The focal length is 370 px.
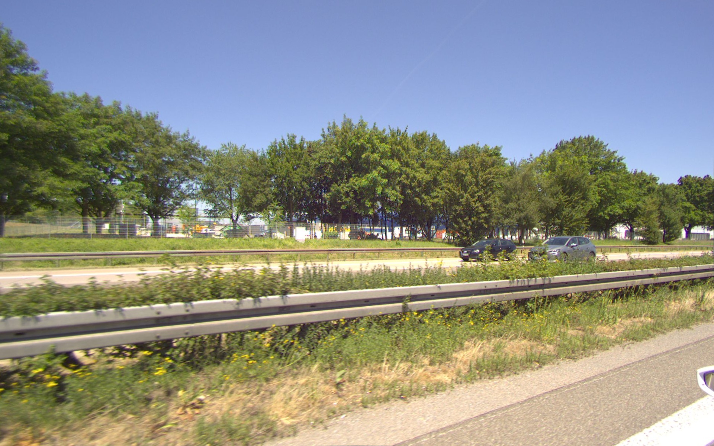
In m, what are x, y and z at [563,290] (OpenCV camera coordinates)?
(3.44, 1.05, 6.18)

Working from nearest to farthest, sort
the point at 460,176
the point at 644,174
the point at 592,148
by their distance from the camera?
the point at 460,176, the point at 592,148, the point at 644,174

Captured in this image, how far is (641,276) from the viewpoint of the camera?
298 inches

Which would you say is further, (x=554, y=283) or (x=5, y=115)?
(x=5, y=115)

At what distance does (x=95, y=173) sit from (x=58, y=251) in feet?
81.6

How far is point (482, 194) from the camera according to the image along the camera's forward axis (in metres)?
34.9

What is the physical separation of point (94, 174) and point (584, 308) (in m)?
43.7

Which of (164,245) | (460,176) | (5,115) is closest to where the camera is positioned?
(164,245)

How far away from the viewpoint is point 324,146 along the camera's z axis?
43.6 metres

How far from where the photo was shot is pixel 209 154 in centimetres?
5096

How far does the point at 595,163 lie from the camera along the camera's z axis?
64973 millimetres

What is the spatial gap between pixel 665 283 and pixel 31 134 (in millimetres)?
45427

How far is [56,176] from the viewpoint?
29.6 metres

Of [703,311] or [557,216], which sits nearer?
[703,311]

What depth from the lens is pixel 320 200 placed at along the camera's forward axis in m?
50.6

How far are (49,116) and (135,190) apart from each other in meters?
10.5

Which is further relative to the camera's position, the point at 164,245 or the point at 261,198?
the point at 261,198

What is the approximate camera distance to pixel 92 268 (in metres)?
15.6

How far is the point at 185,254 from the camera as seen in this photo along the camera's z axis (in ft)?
72.5

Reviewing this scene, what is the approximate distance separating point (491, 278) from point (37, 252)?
20138 mm

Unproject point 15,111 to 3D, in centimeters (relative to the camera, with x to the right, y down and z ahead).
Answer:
(-2517, -806, 2681)

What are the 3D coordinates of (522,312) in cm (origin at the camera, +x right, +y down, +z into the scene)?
(246, 125, 553)

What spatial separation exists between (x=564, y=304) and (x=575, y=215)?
44.1 meters
